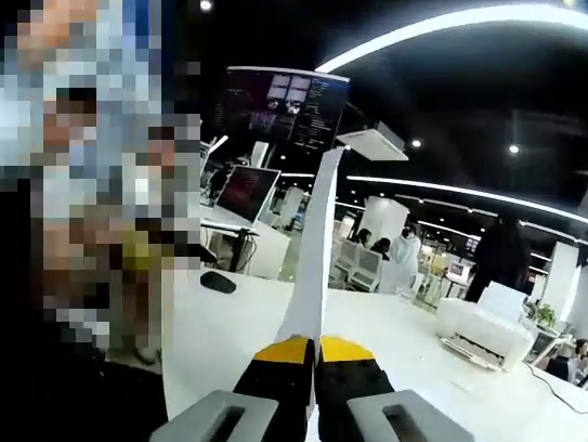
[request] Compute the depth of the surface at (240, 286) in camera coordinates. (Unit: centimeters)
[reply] 64.2
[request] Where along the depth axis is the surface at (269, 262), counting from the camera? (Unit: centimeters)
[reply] 225.4
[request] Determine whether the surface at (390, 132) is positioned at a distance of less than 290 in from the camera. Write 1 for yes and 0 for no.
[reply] 1
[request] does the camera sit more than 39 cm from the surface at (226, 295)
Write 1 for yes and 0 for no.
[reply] 1
